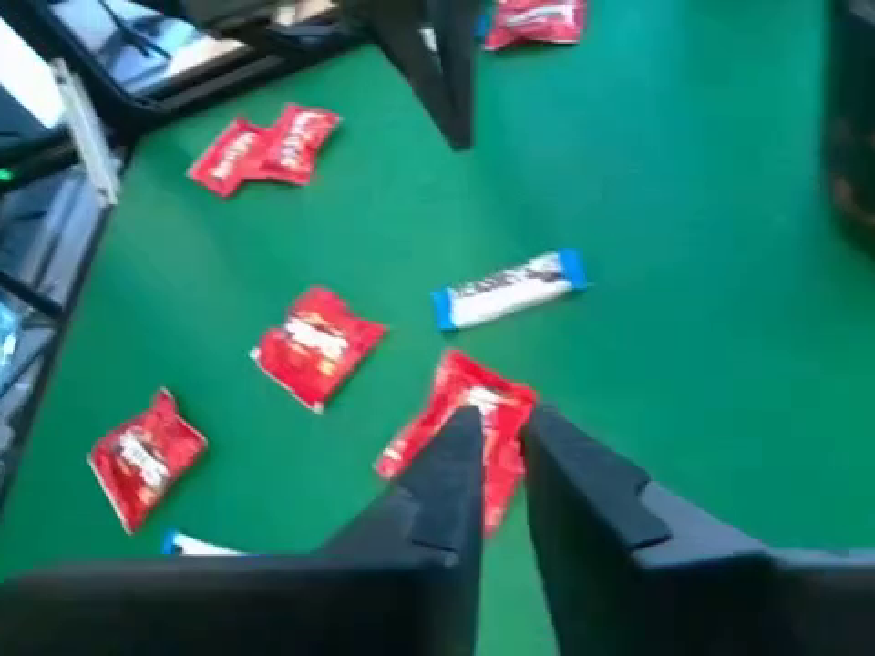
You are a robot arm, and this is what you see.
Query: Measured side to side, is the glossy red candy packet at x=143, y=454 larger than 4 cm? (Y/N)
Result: Y
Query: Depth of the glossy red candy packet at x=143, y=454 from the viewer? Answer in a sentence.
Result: The camera is separated from the glossy red candy packet at x=143, y=454 by 15.5 in.
